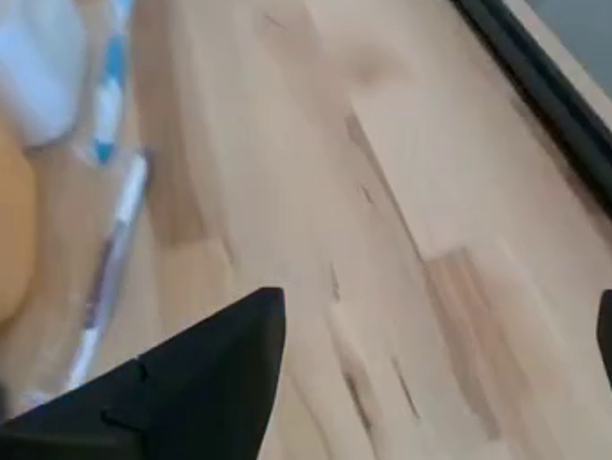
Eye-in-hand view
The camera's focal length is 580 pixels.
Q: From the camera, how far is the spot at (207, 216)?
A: approximately 33 centimetres
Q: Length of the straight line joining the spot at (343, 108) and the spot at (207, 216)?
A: approximately 11 centimetres
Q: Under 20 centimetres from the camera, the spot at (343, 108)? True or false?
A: false
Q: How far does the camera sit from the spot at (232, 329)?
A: approximately 9 centimetres
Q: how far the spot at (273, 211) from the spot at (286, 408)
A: approximately 11 centimetres
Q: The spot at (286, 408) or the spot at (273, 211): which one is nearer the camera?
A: the spot at (286, 408)
